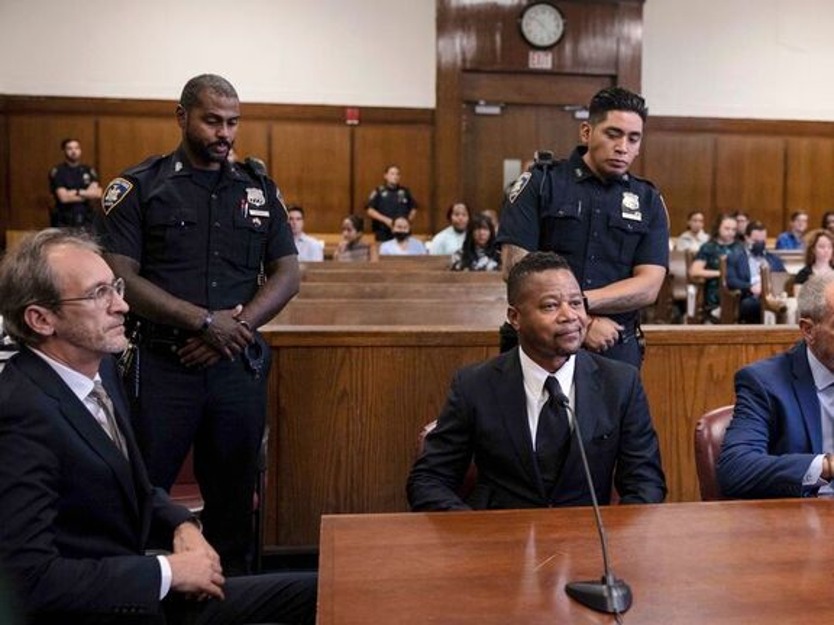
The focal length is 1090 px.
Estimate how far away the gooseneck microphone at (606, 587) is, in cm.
175.6
